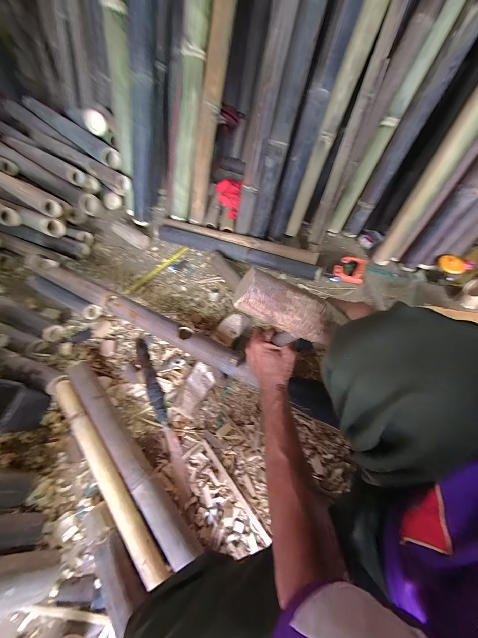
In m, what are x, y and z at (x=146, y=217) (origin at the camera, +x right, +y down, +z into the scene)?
(-0.382, -0.416, 0.905)

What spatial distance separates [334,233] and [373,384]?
92.6 cm

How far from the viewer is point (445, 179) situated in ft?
2.224

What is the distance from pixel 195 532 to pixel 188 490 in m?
0.076

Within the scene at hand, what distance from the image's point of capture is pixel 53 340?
26.14 inches

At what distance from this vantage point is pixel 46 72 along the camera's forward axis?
1.383 m

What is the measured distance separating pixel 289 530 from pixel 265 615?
0.413ft

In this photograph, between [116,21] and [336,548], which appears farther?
[116,21]

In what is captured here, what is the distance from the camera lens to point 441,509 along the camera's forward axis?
0.175 metres

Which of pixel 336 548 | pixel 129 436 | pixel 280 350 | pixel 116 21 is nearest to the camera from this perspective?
pixel 336 548

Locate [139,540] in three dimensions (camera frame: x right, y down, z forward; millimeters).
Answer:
(-199, 442, 439)

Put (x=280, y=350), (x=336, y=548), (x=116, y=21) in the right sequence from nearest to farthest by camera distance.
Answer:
(x=336, y=548) < (x=280, y=350) < (x=116, y=21)

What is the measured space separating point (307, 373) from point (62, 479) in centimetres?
67.9

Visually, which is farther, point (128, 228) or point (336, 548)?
point (128, 228)

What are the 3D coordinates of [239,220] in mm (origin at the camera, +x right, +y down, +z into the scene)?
(2, -375, 838)

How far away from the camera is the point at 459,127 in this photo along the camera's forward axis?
0.592 metres

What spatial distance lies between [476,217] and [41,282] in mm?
1401

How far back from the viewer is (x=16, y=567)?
387 millimetres

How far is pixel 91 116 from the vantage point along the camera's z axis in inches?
32.00

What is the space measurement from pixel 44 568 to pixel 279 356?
602 mm

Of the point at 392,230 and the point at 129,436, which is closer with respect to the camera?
the point at 129,436

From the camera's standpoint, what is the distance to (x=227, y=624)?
0.260 m

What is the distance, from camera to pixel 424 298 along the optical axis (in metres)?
0.776
